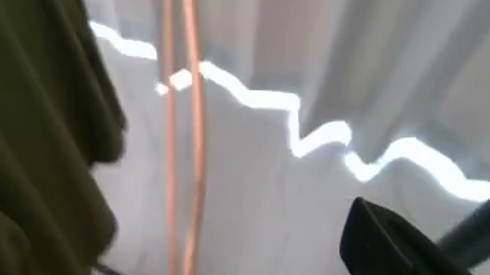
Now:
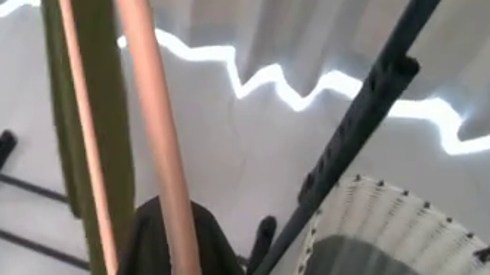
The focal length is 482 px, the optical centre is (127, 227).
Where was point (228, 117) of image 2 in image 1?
[279, 177]
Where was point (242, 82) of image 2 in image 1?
[302, 136]
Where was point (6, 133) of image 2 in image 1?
hidden
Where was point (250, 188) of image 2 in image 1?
[289, 266]
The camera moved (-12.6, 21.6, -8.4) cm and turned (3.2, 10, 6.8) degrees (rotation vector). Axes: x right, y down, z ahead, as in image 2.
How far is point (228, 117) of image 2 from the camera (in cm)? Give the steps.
Match in image 1: (279, 177)
Lens distortion: small
With the camera's turn undone = (279, 177) rotated by (-3.2, -10, -6.8) degrees = (185, 193)
Disparity in y = 193 − 117 = 76 px
Pixels from centre = 193 − 227 = -34 px
Depth = (focal length × move down − pixels from centre × move ahead) ÷ disparity = (482 × 21.6 − (-34) × (-8.4)) ÷ 76 = (10411.2 − 285.6) ÷ 76 = 10125.6 ÷ 76 = 133.2 cm
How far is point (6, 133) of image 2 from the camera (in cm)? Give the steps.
Match in image 1: hidden, so can't triangulate
Depth by eye ≈ 126.9 cm
